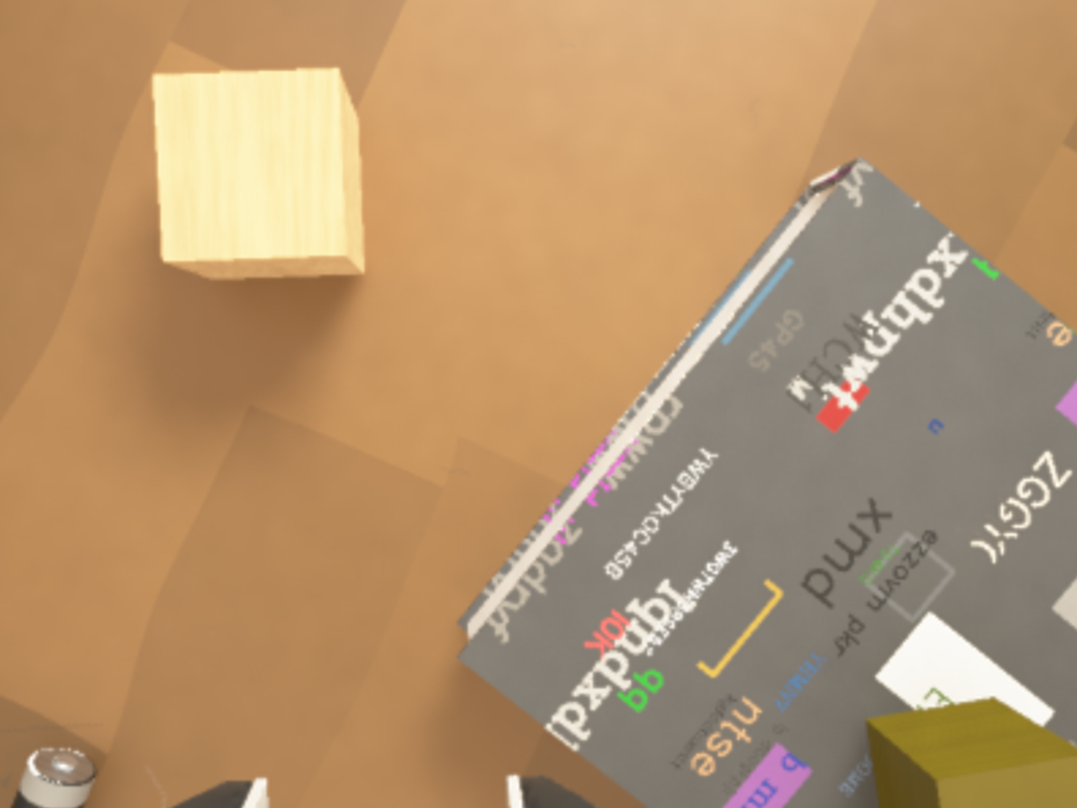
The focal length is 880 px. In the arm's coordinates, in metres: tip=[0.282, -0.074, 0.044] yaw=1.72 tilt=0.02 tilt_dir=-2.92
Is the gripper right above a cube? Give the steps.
Cube: at (259, 175)
Where the gripper would land: (412, 631)
Gap right in the picture ≈ -0.024 m
Gap up in the picture ≈ 0.095 m
Picture right, in the arm's axes = (cos(yaw), sin(yaw)) = (cos(1.72), sin(1.72)) = (-0.149, 0.989)
Picture up, in the arm's axes = (-sin(yaw), cos(yaw)) = (-0.989, -0.149)
Move = gap right · picture right + gap up · picture up = -0.024 · (-0.149, 0.989) + 0.095 · (-0.989, -0.149) = (-0.090, -0.038) m
Target = tip + move = (0.282, -0.074) + (-0.090, -0.038) = (0.192, -0.112) m
Length of the move = √((-0.090)² + (-0.038)²) = 0.098 m
Lined up (within 0.02 m)? 0.098 ≥ 0.02, so no
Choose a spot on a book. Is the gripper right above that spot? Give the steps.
Book: at (1032, 575)
Where the gripper would land: (412, 631)
Gap right in the picture ≈ 0.124 m
Gap up in the picture ≈ 0.017 m
Picture right, in the arm's axes = (cos(yaw), sin(yaw)) = (cos(1.72), sin(1.72)) = (-0.149, 0.989)
Picture up, in the arm's axes = (-sin(yaw), cos(yaw)) = (-0.989, -0.149)
Move = gap right · picture right + gap up · picture up = 0.124 · (-0.149, 0.989) + 0.017 · (-0.989, -0.149) = (-0.035, 0.120) m
Target = tip + move = (0.282, -0.074) + (-0.035, 0.120) = (0.247, 0.046) m
Length of the move = √((-0.035)² + 0.120²) = 0.125 m
Lined up (within 0.02 m)? 0.125 ≥ 0.02, so no
